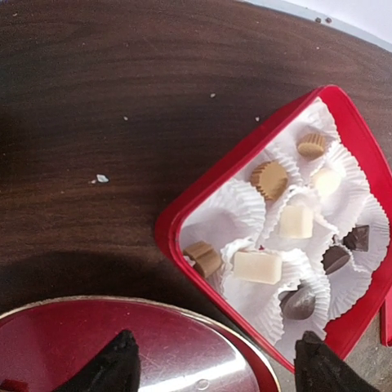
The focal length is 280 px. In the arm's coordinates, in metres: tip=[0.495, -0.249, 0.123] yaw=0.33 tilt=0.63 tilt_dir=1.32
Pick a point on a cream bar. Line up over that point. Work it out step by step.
Cream bar: pixel (256, 265)
Spot straight below the gripper: (161, 287)
Gap right in the picture ≈ 0.064 m
Gap up in the picture ≈ 0.018 m
Picture right, in the arm's axes = (cos(yaw), sin(yaw)) = (cos(0.33), sin(0.33)) = (0.946, 0.324)
Picture up, in the arm's axes = (-sin(yaw), cos(yaw)) = (-0.324, 0.946)
Move = gap right · picture right + gap up · picture up = 0.064 · (0.946, 0.324) + 0.018 · (-0.324, 0.946) = (0.055, 0.038) m
Goal = tip + move = (0.495, -0.249) + (0.055, 0.038) = (0.550, -0.211) m
Length of the move = √(0.055² + 0.038²) = 0.067 m
Lined up already (within 0.02 m)? 0.067 ≥ 0.02, so no
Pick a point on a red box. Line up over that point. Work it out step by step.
Red box: pixel (232, 163)
Spot straight below the gripper: (161, 287)
Gap right in the picture ≈ 0.033 m
Gap up in the picture ≈ 0.084 m
Picture right, in the arm's axes = (cos(yaw), sin(yaw)) = (cos(0.33), sin(0.33)) = (0.946, 0.324)
Picture up, in the arm's axes = (-sin(yaw), cos(yaw)) = (-0.324, 0.946)
Move = gap right · picture right + gap up · picture up = 0.033 · (0.946, 0.324) + 0.084 · (-0.324, 0.946) = (0.004, 0.090) m
Goal = tip + move = (0.495, -0.249) + (0.004, 0.090) = (0.499, -0.159) m
Length of the move = √(0.004² + 0.090²) = 0.090 m
Lined up already (within 0.02 m)? 0.090 ≥ 0.02, so no
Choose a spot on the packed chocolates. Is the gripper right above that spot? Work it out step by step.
Packed chocolates: pixel (297, 221)
Spot straight below the gripper: (161, 287)
Gap right in the picture ≈ 0.102 m
Gap up in the picture ≈ 0.050 m
Picture right, in the arm's axes = (cos(yaw), sin(yaw)) = (cos(0.33), sin(0.33)) = (0.946, 0.324)
Picture up, in the arm's axes = (-sin(yaw), cos(yaw)) = (-0.324, 0.946)
Move = gap right · picture right + gap up · picture up = 0.102 · (0.946, 0.324) + 0.050 · (-0.324, 0.946) = (0.080, 0.080) m
Goal = tip + move = (0.495, -0.249) + (0.080, 0.080) = (0.575, -0.169) m
Length of the move = √(0.080² + 0.080²) = 0.113 m
Lined up (within 0.02 m)? 0.113 ≥ 0.02, so no
